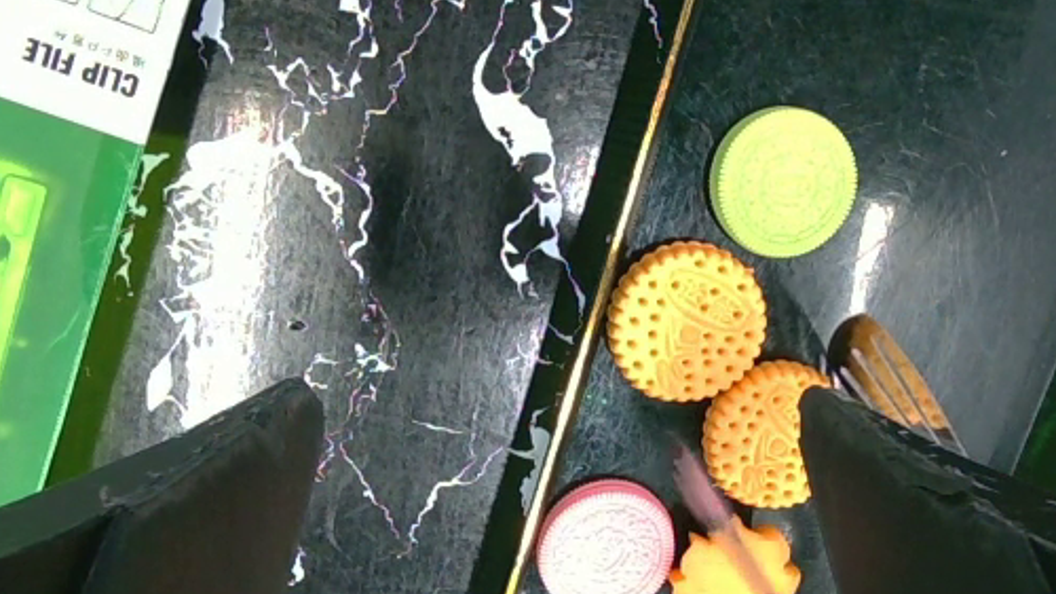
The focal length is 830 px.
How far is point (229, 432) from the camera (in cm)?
11.2
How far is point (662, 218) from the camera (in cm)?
24.8
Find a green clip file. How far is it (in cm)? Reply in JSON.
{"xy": [24, 203], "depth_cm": 20.1}
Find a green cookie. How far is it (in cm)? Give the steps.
Pixel: (784, 180)
Endpoints: (729, 234), (837, 127)
Size in the image = sqrt((837 - 729)^2 + (234 - 127)^2) = 152 px
True size ≈ 4.5 cm
Depth = focal length * true size / size in the image = 830 * 4.5 / 152 = 24.6 cm
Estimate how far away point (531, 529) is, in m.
0.243
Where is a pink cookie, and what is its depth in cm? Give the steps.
Pixel: (607, 546)
Endpoints: (535, 547), (674, 547)
Size in the image = 674 - 535 = 139 px
True size ≈ 4.5 cm
Depth = focal length * true size / size in the image = 830 * 4.5 / 139 = 26.9 cm
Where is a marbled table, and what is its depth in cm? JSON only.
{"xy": [404, 161], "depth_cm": 23.5}
